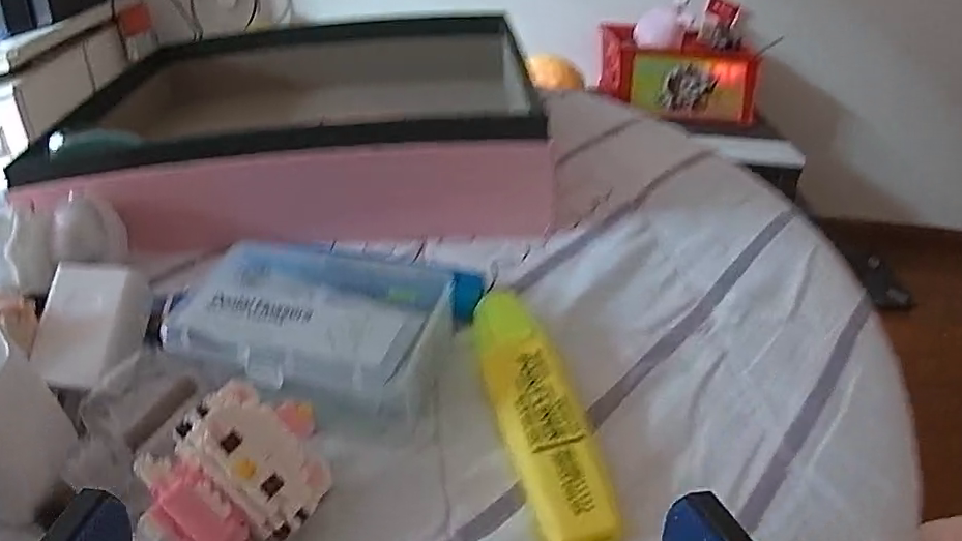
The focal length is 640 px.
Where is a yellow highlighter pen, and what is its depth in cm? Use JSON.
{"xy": [545, 428], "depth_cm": 17.7}
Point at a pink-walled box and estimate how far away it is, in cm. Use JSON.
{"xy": [360, 129], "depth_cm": 26.5}
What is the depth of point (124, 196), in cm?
28.8
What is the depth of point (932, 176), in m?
1.321
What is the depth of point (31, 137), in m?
1.033
